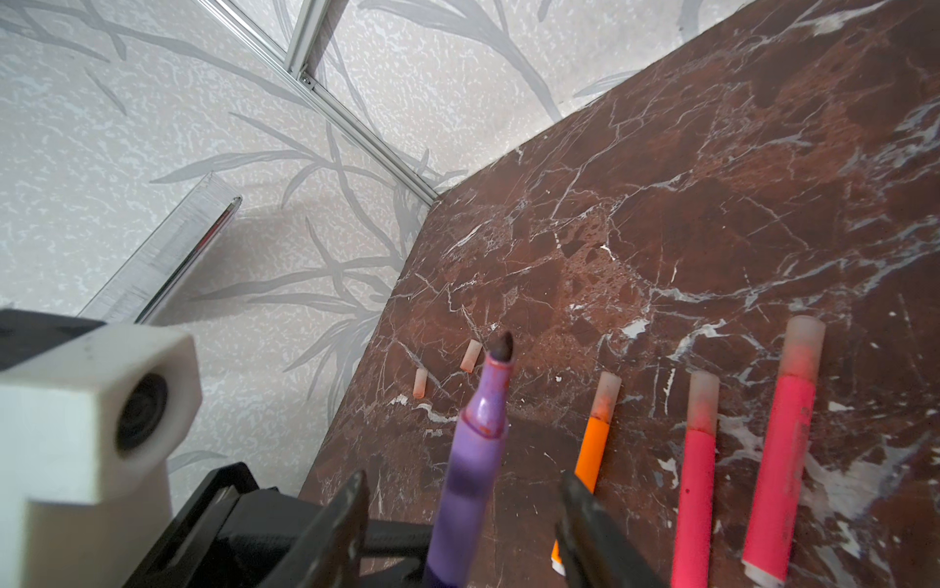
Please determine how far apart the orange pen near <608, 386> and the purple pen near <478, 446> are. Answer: 8.0 inches.
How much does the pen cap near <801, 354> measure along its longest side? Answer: 1.3 inches.
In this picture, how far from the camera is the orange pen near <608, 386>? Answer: 10.1 inches.
